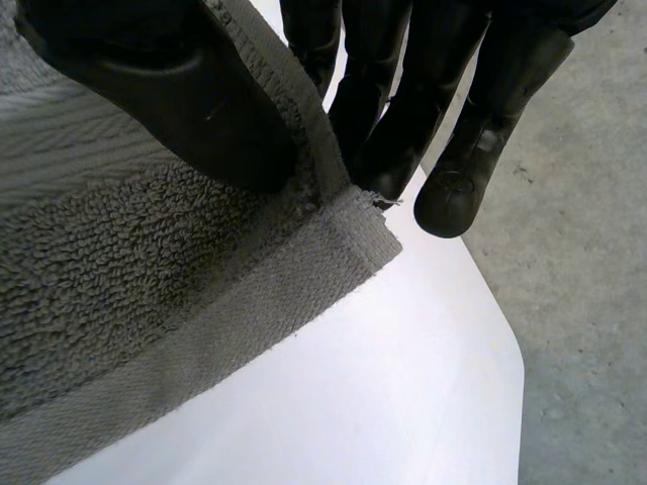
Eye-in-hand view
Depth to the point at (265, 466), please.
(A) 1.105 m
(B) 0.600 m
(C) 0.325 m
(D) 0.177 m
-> (D) 0.177 m
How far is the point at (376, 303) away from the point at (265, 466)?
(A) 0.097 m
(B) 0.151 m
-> (B) 0.151 m
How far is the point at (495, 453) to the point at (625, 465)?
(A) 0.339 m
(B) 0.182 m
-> (A) 0.339 m
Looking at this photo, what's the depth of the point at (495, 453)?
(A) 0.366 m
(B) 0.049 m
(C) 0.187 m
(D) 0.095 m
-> (A) 0.366 m
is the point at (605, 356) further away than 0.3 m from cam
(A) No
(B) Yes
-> (B) Yes
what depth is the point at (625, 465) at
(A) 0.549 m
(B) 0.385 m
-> (A) 0.549 m
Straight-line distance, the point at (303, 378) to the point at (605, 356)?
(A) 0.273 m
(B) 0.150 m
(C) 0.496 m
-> (C) 0.496 m
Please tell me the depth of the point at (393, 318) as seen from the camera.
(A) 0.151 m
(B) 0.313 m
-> (B) 0.313 m
